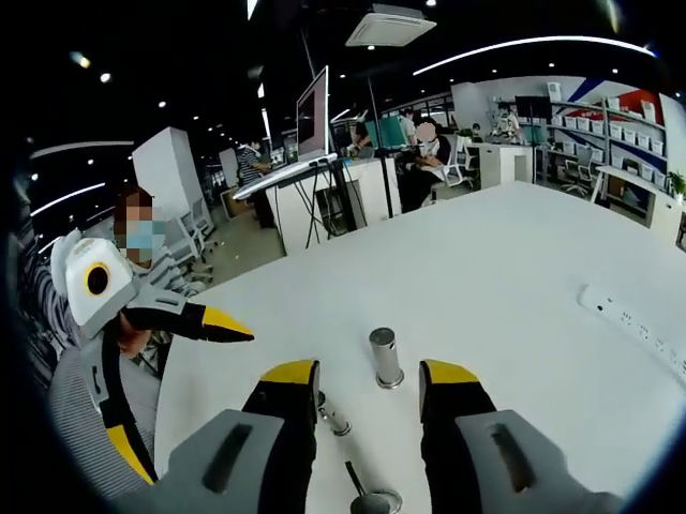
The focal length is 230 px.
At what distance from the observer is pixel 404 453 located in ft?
0.413

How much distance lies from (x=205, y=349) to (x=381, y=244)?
0.364 m

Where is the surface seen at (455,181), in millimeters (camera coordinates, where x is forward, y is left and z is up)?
(2264, -1098, 902)

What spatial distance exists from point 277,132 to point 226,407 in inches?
202.01

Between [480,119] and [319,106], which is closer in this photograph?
[319,106]

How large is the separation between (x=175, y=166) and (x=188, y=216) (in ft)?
2.987

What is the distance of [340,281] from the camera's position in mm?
358

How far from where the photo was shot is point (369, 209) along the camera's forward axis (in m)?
2.065

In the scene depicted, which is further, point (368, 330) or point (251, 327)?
point (251, 327)

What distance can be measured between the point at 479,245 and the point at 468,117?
5.784 meters

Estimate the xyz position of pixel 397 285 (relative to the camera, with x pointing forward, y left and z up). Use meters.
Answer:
(0.319, -0.057, -0.033)

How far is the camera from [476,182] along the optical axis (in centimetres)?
315.1

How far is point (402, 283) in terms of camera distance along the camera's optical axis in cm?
32.1

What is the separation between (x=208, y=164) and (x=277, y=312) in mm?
5322

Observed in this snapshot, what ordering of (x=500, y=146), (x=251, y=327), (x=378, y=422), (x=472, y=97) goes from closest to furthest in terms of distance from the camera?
1. (x=378, y=422)
2. (x=251, y=327)
3. (x=500, y=146)
4. (x=472, y=97)

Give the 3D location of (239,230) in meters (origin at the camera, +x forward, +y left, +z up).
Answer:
(3.781, 2.165, 0.578)

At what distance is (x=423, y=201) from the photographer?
2252mm

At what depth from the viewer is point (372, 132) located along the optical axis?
1.600 m

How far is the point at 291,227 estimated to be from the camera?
1.996 m

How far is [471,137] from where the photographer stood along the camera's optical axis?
3.548 meters

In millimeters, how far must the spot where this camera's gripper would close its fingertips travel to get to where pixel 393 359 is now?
51

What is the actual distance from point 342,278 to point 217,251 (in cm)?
351.6

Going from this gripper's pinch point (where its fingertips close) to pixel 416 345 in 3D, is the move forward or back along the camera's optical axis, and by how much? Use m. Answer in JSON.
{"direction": "forward", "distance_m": 0.097}

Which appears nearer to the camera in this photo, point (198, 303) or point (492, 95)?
point (198, 303)

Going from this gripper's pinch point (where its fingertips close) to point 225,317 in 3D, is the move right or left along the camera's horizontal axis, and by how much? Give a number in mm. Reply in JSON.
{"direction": "left", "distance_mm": 115}

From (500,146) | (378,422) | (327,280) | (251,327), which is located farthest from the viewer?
(500,146)

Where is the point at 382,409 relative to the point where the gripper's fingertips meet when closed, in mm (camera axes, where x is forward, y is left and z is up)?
(41, -18, -67)
